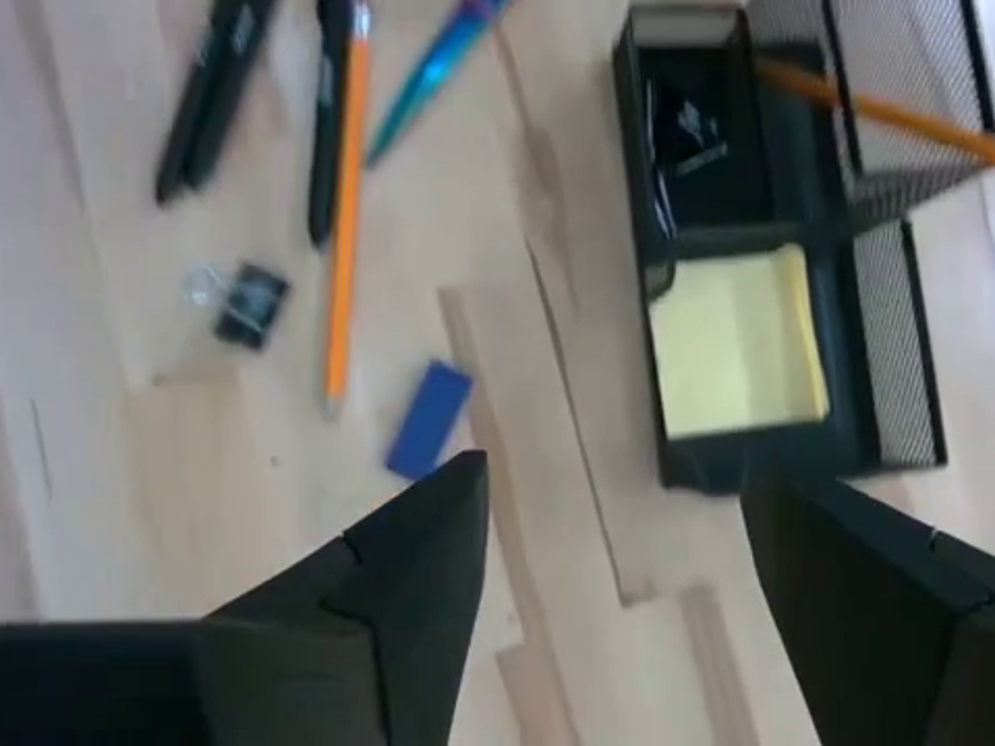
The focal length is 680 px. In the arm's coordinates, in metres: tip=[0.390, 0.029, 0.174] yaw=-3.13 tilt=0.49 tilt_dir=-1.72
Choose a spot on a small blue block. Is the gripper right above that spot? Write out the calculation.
Small blue block: at (432, 421)
Where the gripper would land: (553, 468)
Error right in the image ≈ -0.052 m
Error up in the image ≈ 0.019 m
Image right, in the arm's axes = (cos(yaw), sin(yaw)) = (cos(-3.13), sin(-3.13)) = (-1.000, -0.012)
Image up, in the arm's axes = (-sin(yaw), cos(yaw)) = (0.012, -1.000)
Move = error right · image right + error up · image up = -0.052 · (-1.000, -0.012) + 0.019 · (0.012, -1.000) = (0.052, -0.018) m
Target = tip + move = (0.390, 0.029) + (0.052, -0.018) = (0.442, 0.011) m
Distance to move = √(0.052² + (-0.018)²) = 0.055 m
Lined up (within 0.02 m)? 0.055 ≥ 0.02, so no
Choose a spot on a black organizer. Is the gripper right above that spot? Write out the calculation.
Black organizer: at (811, 191)
Where the gripper would land: (553, 468)
Error right in the image ≈ 0.118 m
Error up in the image ≈ 0.129 m
Image right, in the arm's axes = (cos(yaw), sin(yaw)) = (cos(-3.13), sin(-3.13)) = (-1.000, -0.012)
Image up, in the arm's axes = (-sin(yaw), cos(yaw)) = (0.012, -1.000)
Move = error right · image right + error up · image up = 0.118 · (-1.000, -0.012) + 0.129 · (0.012, -1.000) = (-0.116, -0.130) m
Target = tip + move = (0.390, 0.029) + (-0.116, -0.130) = (0.274, -0.101) m
Distance to move = √((-0.116)² + (-0.130)²) = 0.174 m
Lined up (within 0.02 m)? 0.174 ≥ 0.02, so no
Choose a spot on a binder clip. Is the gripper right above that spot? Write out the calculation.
Binder clip: at (247, 301)
Where the gripper would land: (553, 468)
Error right in the image ≈ -0.127 m
Error up in the image ≈ 0.066 m
Image right, in the arm's axes = (cos(yaw), sin(yaw)) = (cos(-3.13), sin(-3.13)) = (-1.000, -0.012)
Image up, in the arm's axes = (-sin(yaw), cos(yaw)) = (0.012, -1.000)
Move = error right · image right + error up · image up = -0.127 · (-1.000, -0.012) + 0.066 · (0.012, -1.000) = (0.128, -0.064) m
Target = tip + move = (0.390, 0.029) + (0.128, -0.064) = (0.518, -0.035) m
Distance to move = √(0.128² + (-0.064)²) = 0.143 m
Lined up (within 0.02 m)? 0.143 ≥ 0.02, so no
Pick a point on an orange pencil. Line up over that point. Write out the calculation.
Orange pencil: at (944, 127)
Where the gripper would land: (553, 468)
Error right in the image ≈ 0.129 m
Error up in the image ≈ 0.120 m
Image right, in the arm's axes = (cos(yaw), sin(yaw)) = (cos(-3.13), sin(-3.13)) = (-1.000, -0.012)
Image up, in the arm's axes = (-sin(yaw), cos(yaw)) = (0.012, -1.000)
Move = error right · image right + error up · image up = 0.129 · (-1.000, -0.012) + 0.120 · (0.012, -1.000) = (-0.128, -0.122) m
Target = tip + move = (0.390, 0.029) + (-0.128, -0.122) = (0.262, -0.093) m
Distance to move = √((-0.128)² + (-0.122)²) = 0.177 m
Lined up already (within 0.02 m)? 0.177 ≥ 0.02, so no
